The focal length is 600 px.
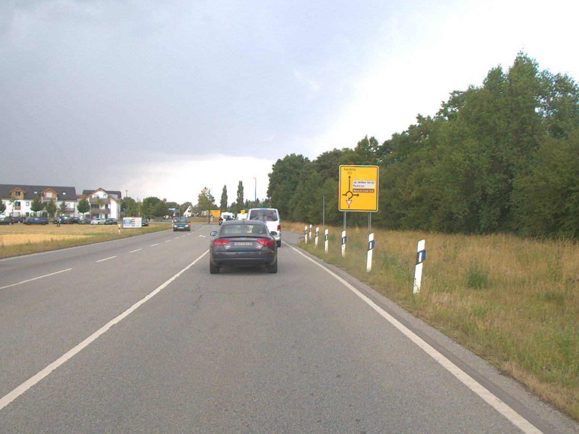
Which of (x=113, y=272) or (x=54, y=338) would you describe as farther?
(x=113, y=272)

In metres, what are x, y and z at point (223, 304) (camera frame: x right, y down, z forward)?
(-1.16, 1.45, 10.54)

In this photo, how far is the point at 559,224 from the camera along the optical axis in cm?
2657

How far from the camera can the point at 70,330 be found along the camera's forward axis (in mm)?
8096

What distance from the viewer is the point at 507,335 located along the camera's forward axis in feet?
24.4

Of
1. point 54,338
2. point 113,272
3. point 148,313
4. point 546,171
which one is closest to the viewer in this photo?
point 54,338

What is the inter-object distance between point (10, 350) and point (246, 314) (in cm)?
353

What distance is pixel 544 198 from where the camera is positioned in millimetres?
27373

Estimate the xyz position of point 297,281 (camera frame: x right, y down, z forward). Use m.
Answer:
(0.20, 1.45, 14.38)

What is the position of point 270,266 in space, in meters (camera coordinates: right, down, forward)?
(-0.51, 1.28, 16.19)

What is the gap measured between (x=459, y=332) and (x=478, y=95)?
29041mm

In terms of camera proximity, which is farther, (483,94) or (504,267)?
(483,94)

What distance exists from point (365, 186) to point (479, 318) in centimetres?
3171

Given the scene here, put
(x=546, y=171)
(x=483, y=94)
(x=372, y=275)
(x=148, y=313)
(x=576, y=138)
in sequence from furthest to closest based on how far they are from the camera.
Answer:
(x=483, y=94)
(x=576, y=138)
(x=546, y=171)
(x=372, y=275)
(x=148, y=313)

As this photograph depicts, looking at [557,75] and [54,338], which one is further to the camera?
[557,75]

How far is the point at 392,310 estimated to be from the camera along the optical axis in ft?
32.7

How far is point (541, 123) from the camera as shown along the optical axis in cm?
3237

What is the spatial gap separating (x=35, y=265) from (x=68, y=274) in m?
4.12

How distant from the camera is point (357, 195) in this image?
40.5 m

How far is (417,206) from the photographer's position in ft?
158

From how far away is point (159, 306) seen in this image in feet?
33.9

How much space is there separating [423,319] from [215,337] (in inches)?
129

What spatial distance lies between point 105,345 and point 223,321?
2.02 m
